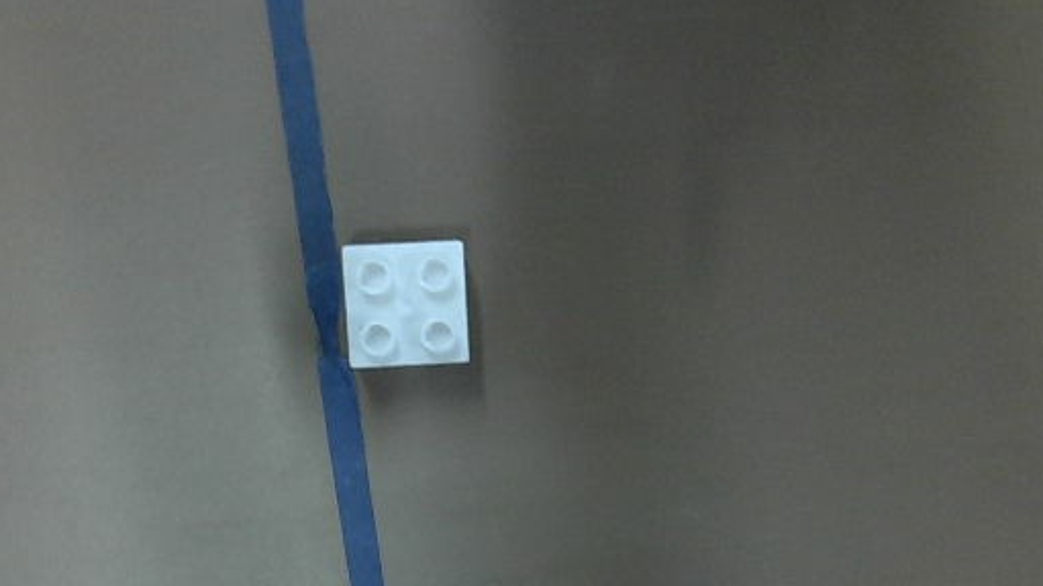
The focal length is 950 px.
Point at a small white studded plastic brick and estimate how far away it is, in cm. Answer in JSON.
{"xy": [405, 288], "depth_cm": 25.1}
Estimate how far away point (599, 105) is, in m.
0.259
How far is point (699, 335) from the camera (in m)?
0.271
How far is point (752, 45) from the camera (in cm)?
25.6
